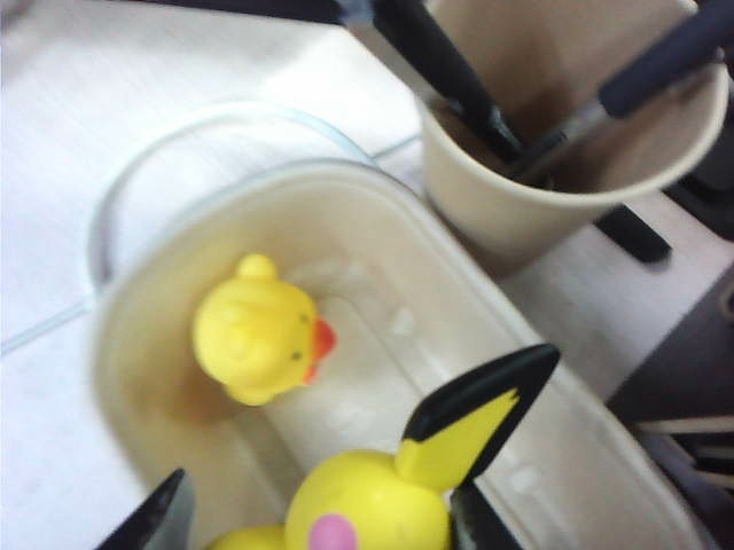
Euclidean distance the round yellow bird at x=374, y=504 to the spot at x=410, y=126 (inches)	6.9
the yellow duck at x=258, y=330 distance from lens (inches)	5.7
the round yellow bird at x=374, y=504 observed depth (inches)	3.1
